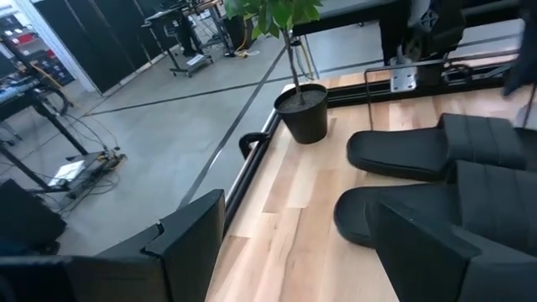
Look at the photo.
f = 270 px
To nudge the black slide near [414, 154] with the gripper, which way should the gripper head, right or left, from the camera's view?
Answer:
Right
Viewed in portrait after an anticlockwise quarter-turn, does the black slide lie toward the top or bottom?
Answer:
Top
